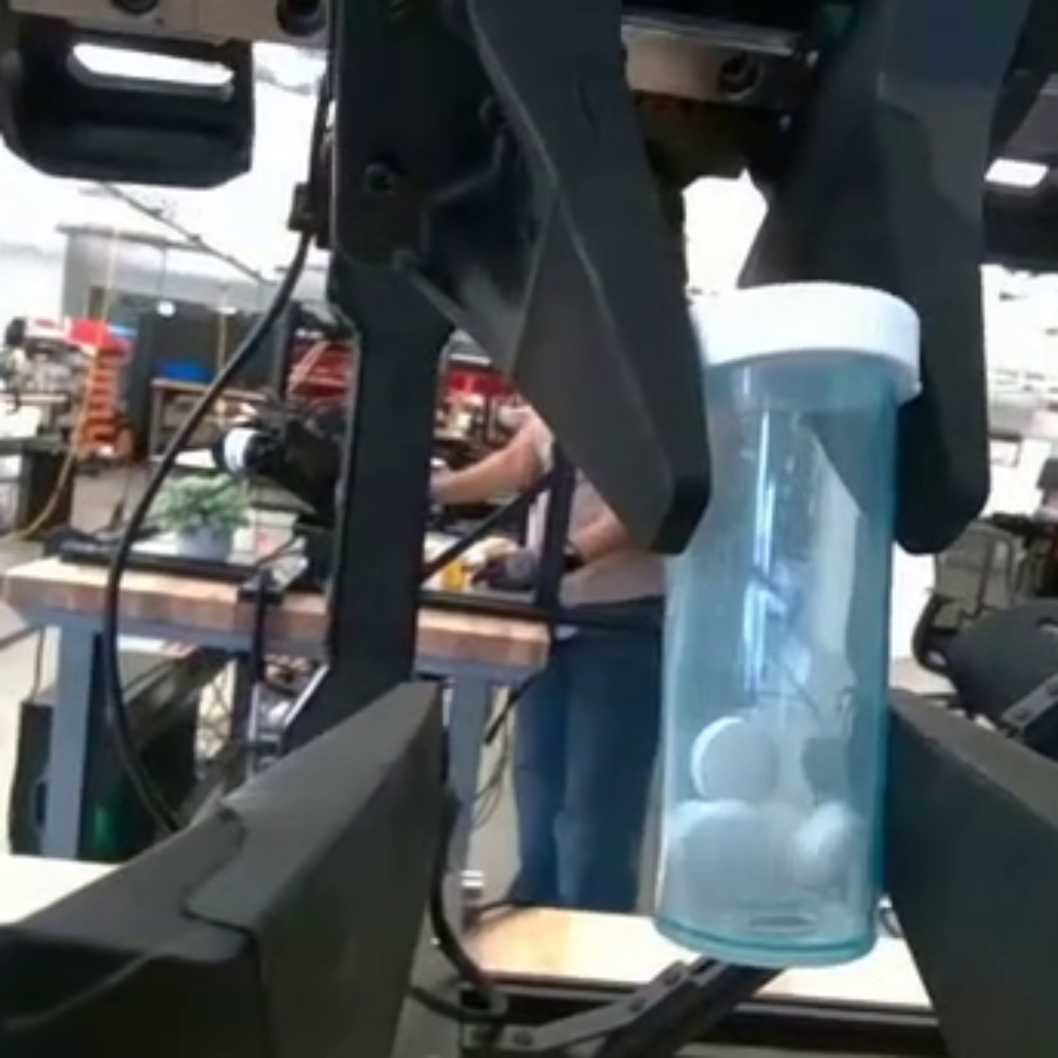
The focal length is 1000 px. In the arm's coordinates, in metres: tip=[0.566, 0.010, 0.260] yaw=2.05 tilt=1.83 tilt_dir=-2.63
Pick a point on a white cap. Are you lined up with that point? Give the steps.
White cap: pixel (807, 318)
Where the gripper would land if lowered straight down: (670, 735)
Error right in the picture ≈ 0.007 m
Error up in the picture ≈ -0.005 m, after correcting for the viewing angle (in raw pixels, the point is above the landing spot)
Picture right, in the arm's axes = (cos(yaw), sin(yaw)) = (cos(2.05), sin(2.05)) = (-0.461, 0.887)
Picture up, in the arm's axes = (-sin(yaw), cos(yaw)) = (-0.887, -0.461)
Move = error right × picture right + error up × picture up = 0.007 × (-0.461, 0.887) + (-0.005) × (-0.887, -0.461) = (0.001, 0.009) m
Goal = tip + move = (0.566, 0.010) + (0.001, 0.009) = (0.567, 0.019) m
Distance to move = √(0.001² + 0.009²) = 0.009 m
Lined up (within 0.02 m)? 0.009 < 0.02, so yes
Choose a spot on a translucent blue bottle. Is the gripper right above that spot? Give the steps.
Translucent blue bottle: pixel (779, 579)
Where the gripper would land if lowered straight down: (670, 735)
Error right in the picture ≈ 0.008 m
Error up in the picture ≈ -0.006 m, after correcting for the viewing angle (in raw pixels, the point is above the landing spot)
Picture right, in the arm's axes = (cos(yaw), sin(yaw)) = (cos(2.05), sin(2.05)) = (-0.461, 0.887)
Picture up, in the arm's axes = (-sin(yaw), cos(yaw)) = (-0.887, -0.461)
Move = error right × picture right + error up × picture up = 0.008 × (-0.461, 0.887) + (-0.006) × (-0.887, -0.461) = (0.002, 0.010) m
Goal = tip + move = (0.566, 0.010) + (0.002, 0.010) = (0.568, 0.020) m
Distance to move = √(0.002² + 0.010²) = 0.010 m
Lined up (within 0.02 m)? 0.010 < 0.02, so yes
